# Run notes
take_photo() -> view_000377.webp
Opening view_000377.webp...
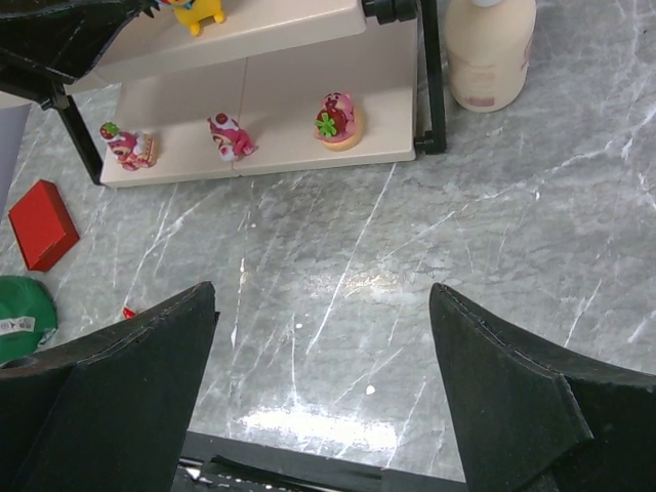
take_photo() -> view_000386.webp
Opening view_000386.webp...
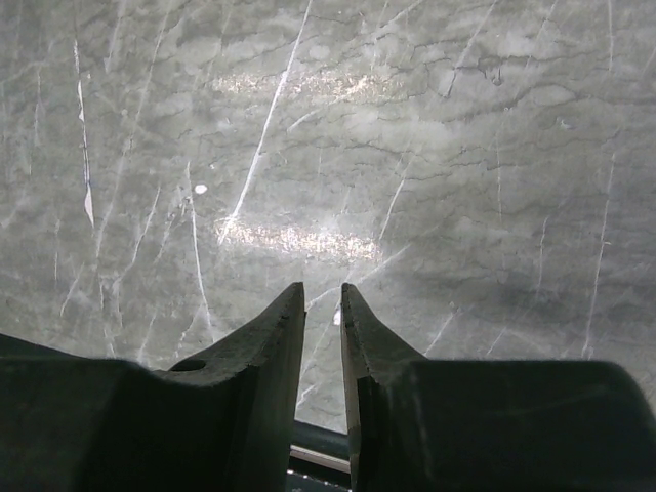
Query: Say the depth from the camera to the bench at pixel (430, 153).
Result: Around 18.4 cm.
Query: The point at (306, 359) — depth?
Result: Around 23.1 cm.
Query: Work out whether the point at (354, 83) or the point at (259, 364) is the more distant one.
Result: The point at (354, 83).
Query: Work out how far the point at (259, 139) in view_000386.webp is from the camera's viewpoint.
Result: Around 20.9 cm.
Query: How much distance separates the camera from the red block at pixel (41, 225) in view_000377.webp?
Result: Around 62.0 cm.
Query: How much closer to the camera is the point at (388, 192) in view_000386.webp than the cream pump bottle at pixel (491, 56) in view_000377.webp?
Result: 16.1 cm.
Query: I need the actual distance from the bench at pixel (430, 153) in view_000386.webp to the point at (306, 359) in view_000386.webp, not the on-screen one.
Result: Around 13.2 cm.
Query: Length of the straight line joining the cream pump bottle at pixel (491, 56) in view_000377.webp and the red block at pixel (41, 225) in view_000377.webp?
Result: Around 66.5 cm.
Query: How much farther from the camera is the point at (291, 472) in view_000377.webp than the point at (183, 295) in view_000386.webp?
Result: 18.3 cm.
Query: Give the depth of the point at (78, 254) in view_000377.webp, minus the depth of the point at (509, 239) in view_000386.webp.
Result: 43.2 cm.
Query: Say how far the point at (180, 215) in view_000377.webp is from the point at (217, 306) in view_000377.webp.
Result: Around 14.5 cm.
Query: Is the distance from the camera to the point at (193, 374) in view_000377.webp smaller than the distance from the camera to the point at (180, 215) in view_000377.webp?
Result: Yep.
